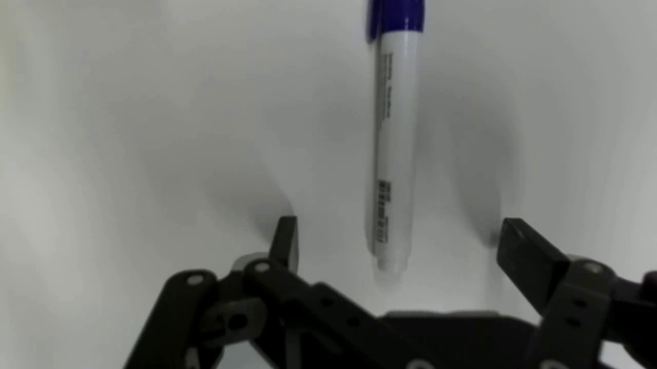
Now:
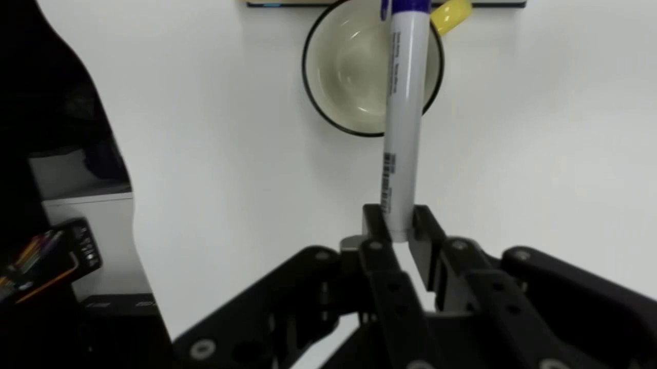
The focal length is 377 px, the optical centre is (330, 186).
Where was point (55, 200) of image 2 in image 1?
out of view
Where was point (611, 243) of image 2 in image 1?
out of view
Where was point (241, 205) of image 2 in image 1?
out of view
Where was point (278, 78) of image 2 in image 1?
out of view
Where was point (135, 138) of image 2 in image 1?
out of view
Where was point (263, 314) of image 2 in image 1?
on the gripper
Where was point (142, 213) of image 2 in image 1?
out of view
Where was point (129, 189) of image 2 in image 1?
out of view
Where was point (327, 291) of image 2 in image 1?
on the gripper
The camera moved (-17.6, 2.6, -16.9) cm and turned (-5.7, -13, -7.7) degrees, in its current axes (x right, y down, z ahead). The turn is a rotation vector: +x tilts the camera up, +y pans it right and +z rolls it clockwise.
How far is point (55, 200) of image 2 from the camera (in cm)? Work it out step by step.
Match in image 1: out of view, so can't triangulate
Estimated depth ≈ 66.9 cm
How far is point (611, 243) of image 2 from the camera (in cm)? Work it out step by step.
Match in image 1: out of view, so can't triangulate
Estimated depth ≈ 33.8 cm
